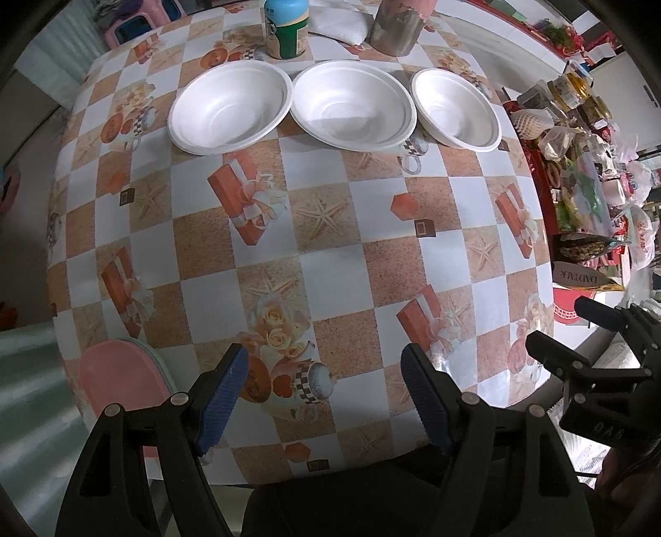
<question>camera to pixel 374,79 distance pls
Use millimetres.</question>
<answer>211 mm.</answer>
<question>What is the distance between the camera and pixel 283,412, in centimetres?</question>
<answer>23.8 cm.</answer>
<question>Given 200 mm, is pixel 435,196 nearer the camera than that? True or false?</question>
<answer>False.</answer>
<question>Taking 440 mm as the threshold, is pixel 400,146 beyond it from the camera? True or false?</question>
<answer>False.</answer>
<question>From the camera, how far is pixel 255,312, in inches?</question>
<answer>9.3 in.</answer>
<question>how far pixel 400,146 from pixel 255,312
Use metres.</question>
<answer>0.236 m.</answer>
